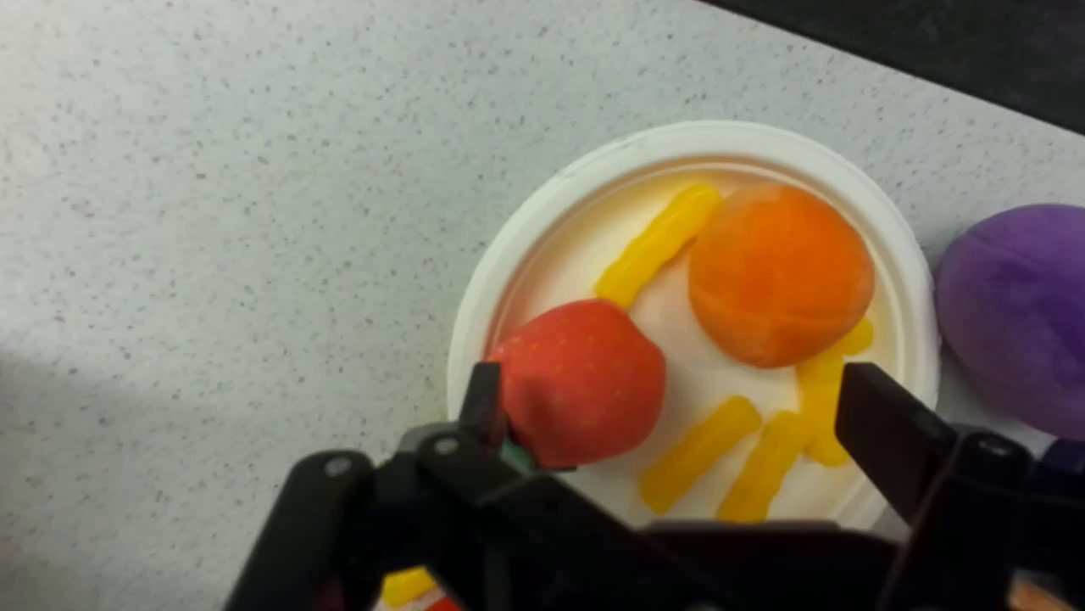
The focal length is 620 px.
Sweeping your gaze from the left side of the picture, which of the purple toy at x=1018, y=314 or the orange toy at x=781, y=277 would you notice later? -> the purple toy
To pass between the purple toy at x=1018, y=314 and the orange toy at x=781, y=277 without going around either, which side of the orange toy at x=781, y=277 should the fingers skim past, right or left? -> right
